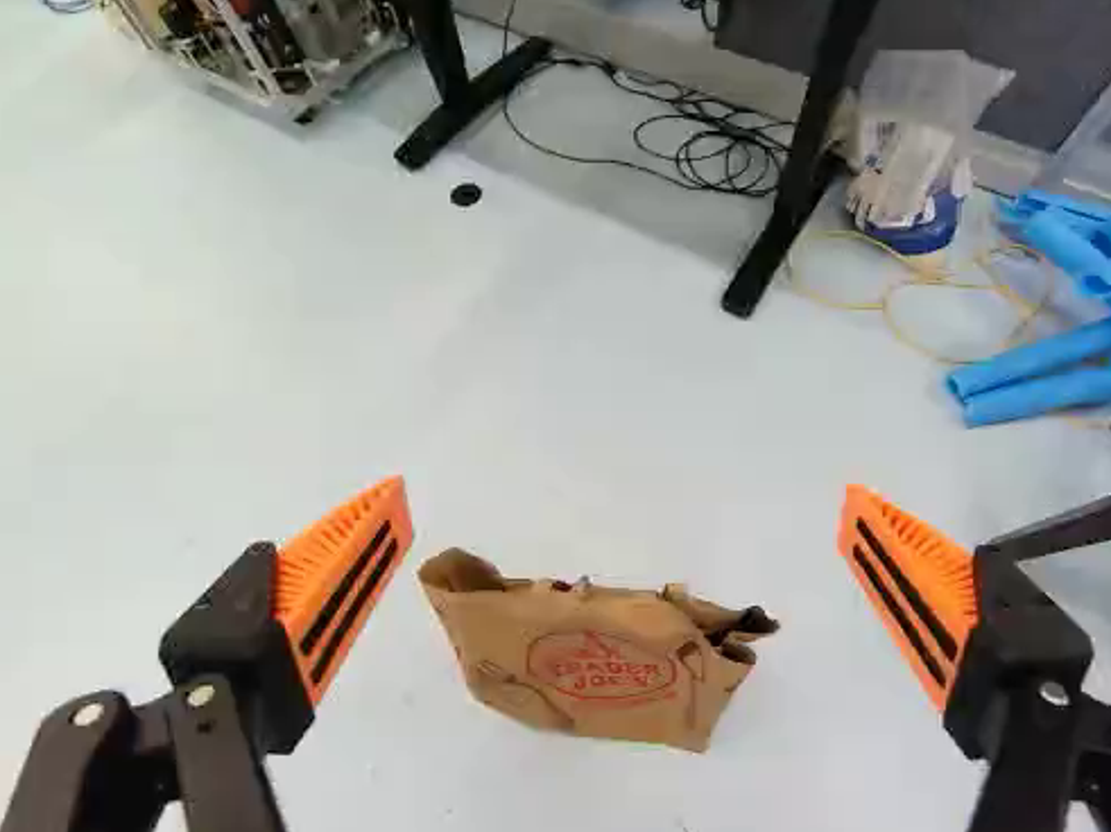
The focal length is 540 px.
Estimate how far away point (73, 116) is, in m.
1.419
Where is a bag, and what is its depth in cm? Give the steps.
Pixel: (600, 670)
Endpoints: (444, 631), (745, 679)
Size in pixels = √((745 − 444)² + (679 − 631)²) = 305 px
True size ≈ 31.7 cm
Distance from the camera = focal length × true size / size in pixels = 540 × 31.7 / 305 = 56.1 cm
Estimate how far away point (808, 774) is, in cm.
75.1
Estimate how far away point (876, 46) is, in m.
1.164
